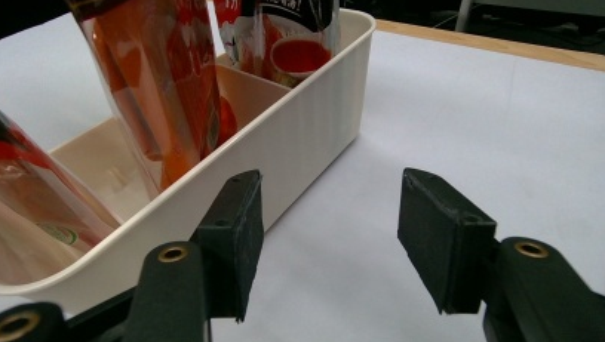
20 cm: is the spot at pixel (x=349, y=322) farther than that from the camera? No.
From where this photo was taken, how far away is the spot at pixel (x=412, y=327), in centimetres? 16.5 cm.
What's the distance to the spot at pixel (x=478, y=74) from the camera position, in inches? 12.5 in.
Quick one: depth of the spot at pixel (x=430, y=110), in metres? 0.286 m.
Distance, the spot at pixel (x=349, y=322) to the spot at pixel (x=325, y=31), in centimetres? 15.8 cm.
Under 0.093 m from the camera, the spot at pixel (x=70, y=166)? No.
